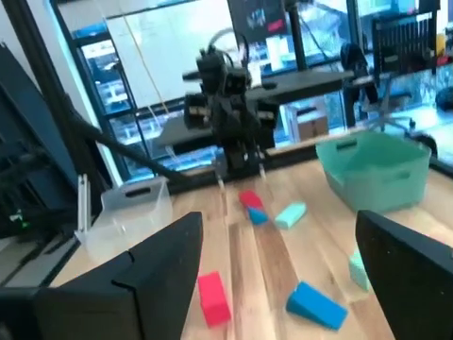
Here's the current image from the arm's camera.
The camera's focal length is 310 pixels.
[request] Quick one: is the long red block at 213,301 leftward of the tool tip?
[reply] yep
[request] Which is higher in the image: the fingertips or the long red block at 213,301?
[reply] the fingertips
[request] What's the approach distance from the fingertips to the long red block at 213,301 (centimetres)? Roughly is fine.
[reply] 18 centimetres
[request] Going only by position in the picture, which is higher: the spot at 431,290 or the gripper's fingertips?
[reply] the gripper's fingertips
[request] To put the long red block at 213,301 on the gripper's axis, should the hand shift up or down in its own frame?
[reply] down
